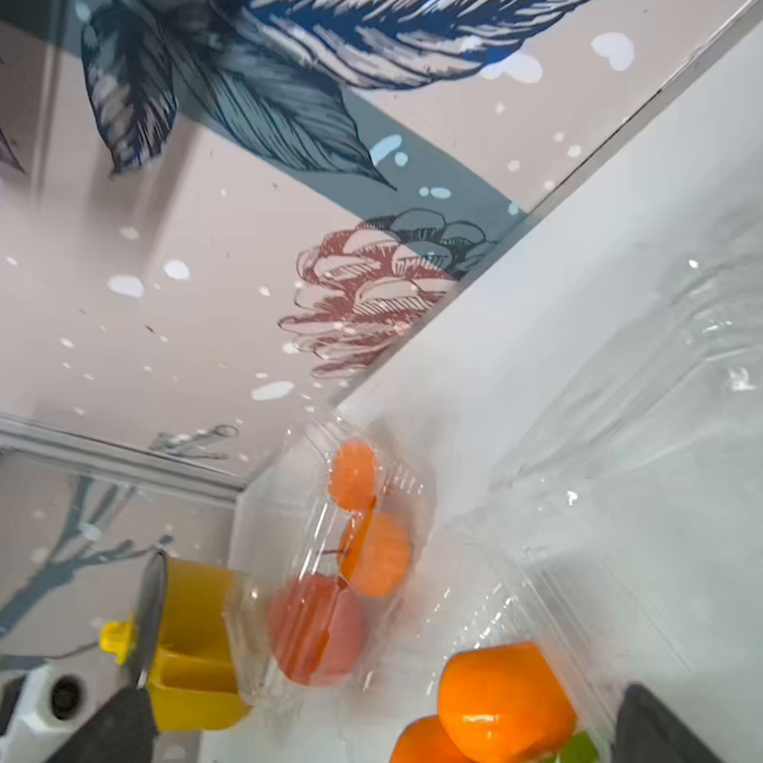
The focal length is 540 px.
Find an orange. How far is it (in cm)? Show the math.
Location: (505, 707)
Edges: (444, 727), (558, 681)
Apparent size = sqrt((558 - 444)**2 + (727 - 681)**2) = 123 px
Real size ~ 5.5 cm
Depth = focal length * real size / apparent size = 540 * 5.5 / 123 = 24.1 cm
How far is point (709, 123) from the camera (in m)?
0.288
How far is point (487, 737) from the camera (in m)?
0.236
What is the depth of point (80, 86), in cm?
37.8
